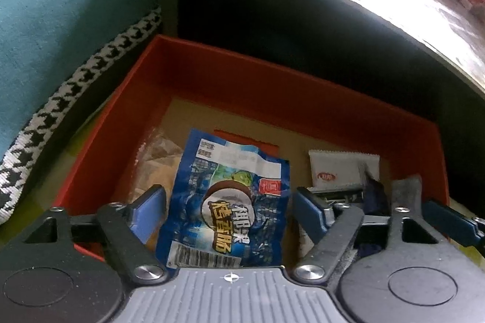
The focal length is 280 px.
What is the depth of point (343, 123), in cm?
23.9
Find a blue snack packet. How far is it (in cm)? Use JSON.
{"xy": [226, 219], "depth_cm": 13.1}
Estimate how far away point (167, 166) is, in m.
0.173
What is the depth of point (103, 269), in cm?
5.9
